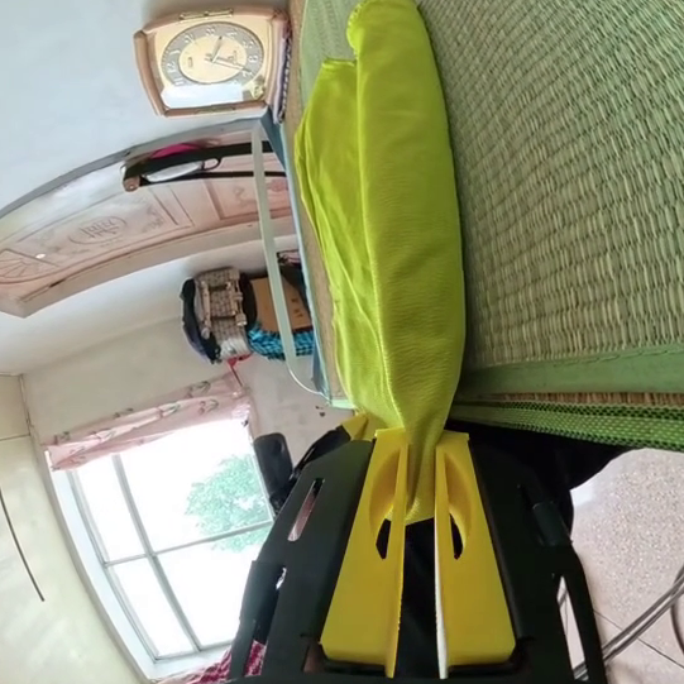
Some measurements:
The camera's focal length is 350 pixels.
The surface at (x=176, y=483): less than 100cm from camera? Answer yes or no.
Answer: No.
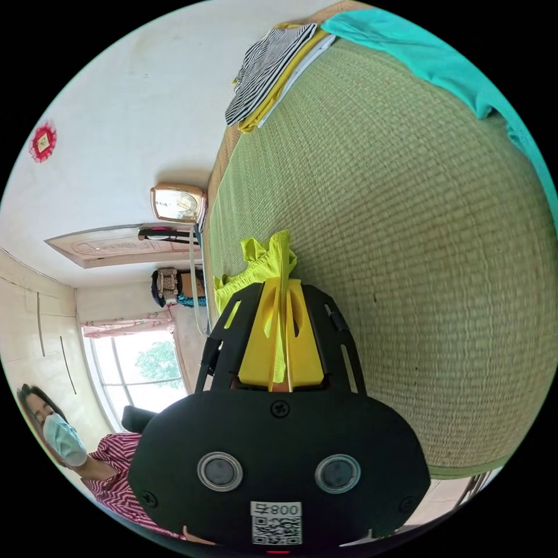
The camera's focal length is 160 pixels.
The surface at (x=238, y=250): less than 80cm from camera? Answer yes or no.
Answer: Yes.
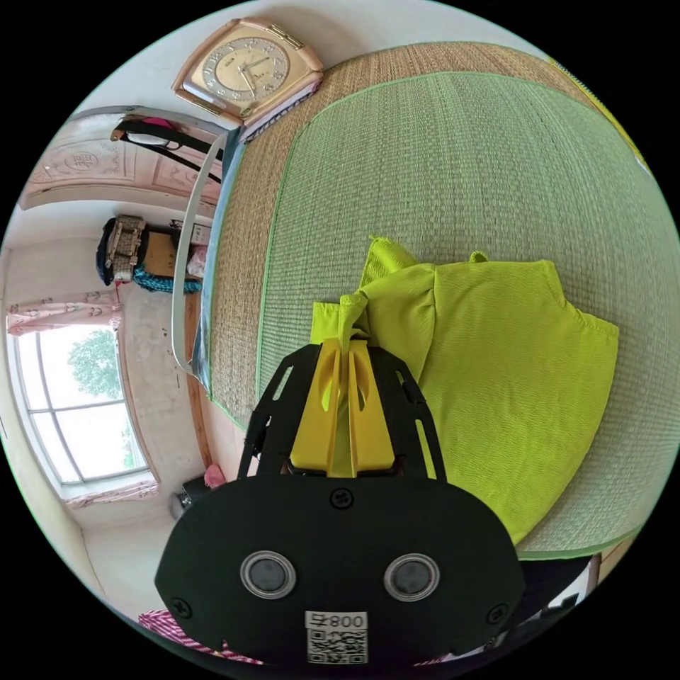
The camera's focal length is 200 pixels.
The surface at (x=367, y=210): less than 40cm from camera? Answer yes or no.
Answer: Yes.
